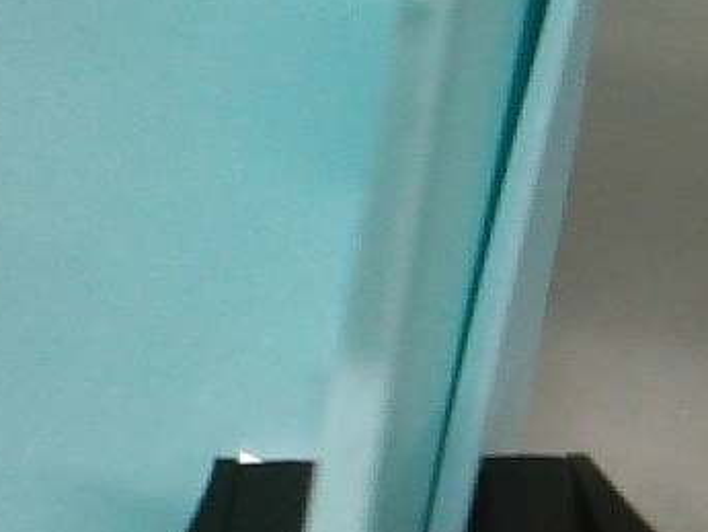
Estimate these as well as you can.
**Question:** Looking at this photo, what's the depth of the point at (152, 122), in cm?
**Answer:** 20cm.

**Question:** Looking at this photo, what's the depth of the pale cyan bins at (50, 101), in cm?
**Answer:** 20cm.

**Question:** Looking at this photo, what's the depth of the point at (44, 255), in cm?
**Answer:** 20cm.

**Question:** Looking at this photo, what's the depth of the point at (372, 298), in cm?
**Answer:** 8cm.

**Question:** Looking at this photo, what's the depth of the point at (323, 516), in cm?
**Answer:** 8cm.

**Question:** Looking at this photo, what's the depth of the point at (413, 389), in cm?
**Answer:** 9cm.

